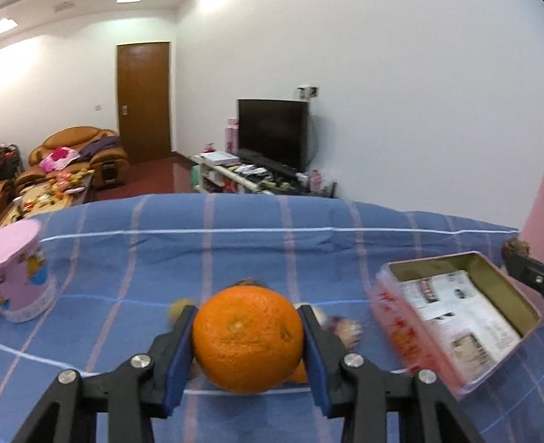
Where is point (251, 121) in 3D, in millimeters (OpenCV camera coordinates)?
(-142, -760, 1851)

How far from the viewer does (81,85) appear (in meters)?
2.661

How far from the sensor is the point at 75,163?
244.2 centimetres

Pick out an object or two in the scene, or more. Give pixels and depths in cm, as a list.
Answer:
- orange (249, 340): 8.2 cm

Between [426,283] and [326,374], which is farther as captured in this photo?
[426,283]

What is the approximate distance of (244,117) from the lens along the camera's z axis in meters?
1.904

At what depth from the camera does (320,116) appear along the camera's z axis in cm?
152.3

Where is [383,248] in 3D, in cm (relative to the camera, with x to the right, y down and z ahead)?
(13.9, 3.1, 29.6)

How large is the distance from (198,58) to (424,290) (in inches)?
138.09

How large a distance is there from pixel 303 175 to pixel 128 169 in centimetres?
238.8

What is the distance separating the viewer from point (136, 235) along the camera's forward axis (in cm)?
27.0

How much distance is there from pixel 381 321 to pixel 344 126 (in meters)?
1.380

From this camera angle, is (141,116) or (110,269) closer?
(110,269)

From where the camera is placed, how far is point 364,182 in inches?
53.81

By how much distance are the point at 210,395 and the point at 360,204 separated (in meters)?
0.280

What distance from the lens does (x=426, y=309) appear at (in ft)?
0.789

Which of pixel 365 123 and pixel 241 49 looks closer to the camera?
pixel 365 123

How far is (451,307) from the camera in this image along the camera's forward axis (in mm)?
243
